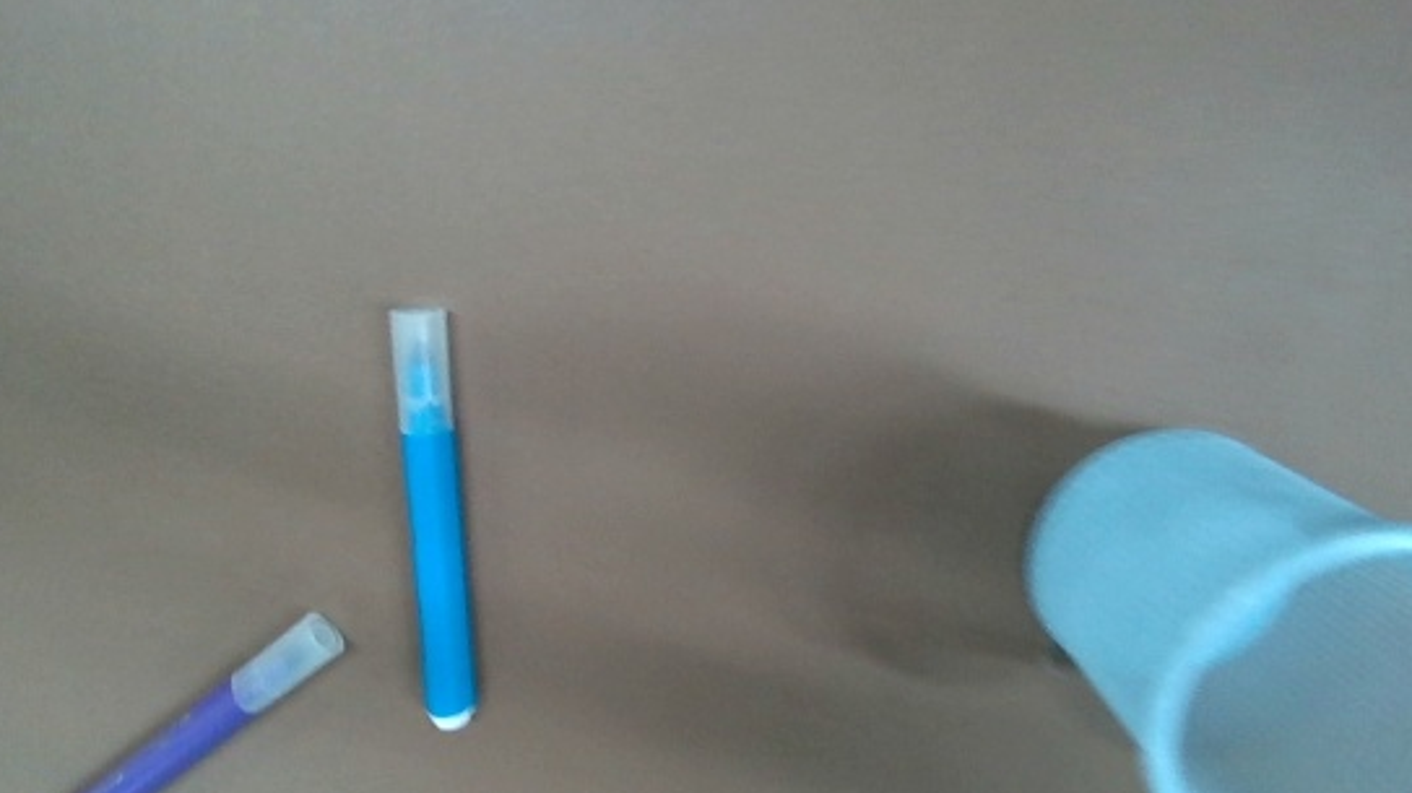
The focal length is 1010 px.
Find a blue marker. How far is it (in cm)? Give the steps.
Pixel: (432, 518)
Edges: (417, 311), (454, 728)
Size in pixels = √((454 - 417)² + (728 - 311)²) = 419 px
Actual size ≈ 13.1 cm
Distance from the camera = focal length · actual size / size in pixels = 1010 · 13.1 / 419 = 31.6 cm
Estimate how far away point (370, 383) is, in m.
0.297
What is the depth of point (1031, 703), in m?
0.323
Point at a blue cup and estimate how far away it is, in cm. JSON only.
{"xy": [1275, 687], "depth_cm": 28.4}
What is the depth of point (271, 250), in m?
0.286
